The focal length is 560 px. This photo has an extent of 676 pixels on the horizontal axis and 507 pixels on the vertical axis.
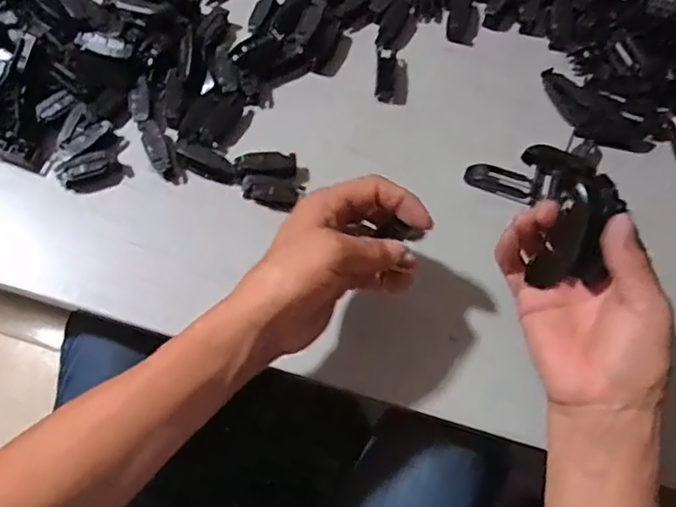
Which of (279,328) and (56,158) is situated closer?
(279,328)

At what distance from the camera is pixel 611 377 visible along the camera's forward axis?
0.318 meters

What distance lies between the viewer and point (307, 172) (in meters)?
0.452

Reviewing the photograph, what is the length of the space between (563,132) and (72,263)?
1.367 ft

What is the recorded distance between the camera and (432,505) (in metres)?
0.423

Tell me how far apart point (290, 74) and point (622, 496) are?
0.379m

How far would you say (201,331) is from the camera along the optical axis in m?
0.294

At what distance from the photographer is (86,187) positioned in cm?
42.4

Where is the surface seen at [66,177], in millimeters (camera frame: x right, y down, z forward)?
(-209, -59, 409)

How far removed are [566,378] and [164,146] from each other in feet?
1.071

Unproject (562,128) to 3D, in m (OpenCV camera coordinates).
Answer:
(0.182, -0.102, 0.483)

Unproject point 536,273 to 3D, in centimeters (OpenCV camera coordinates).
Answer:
(12.0, 1.2, 35.6)

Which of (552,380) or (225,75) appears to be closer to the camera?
(552,380)

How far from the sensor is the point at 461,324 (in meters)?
0.420

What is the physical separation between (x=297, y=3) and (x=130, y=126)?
18.7 centimetres

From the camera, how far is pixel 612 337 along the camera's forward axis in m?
0.323

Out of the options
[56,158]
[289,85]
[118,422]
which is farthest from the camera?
[289,85]

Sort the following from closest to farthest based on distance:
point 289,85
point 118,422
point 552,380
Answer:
1. point 118,422
2. point 552,380
3. point 289,85

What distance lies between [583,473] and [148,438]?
0.242 metres

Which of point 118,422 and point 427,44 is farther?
point 427,44

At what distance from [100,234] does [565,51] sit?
0.430 meters

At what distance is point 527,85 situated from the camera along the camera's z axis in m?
0.504

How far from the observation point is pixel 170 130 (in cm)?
44.2
